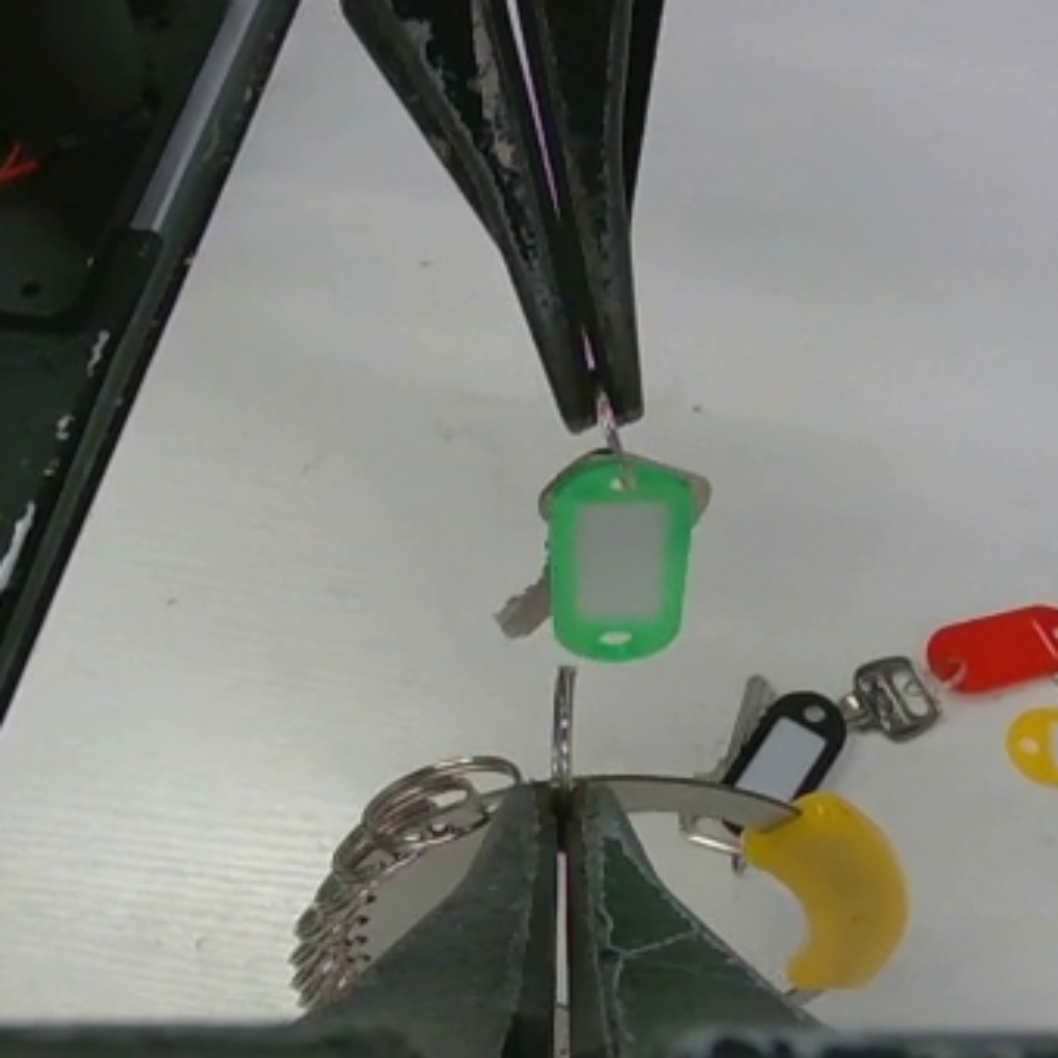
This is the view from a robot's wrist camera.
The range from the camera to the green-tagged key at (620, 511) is 18 centimetres.
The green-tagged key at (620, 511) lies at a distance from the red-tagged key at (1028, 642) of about 20 centimetres.
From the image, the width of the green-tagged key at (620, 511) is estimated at 2 centimetres.
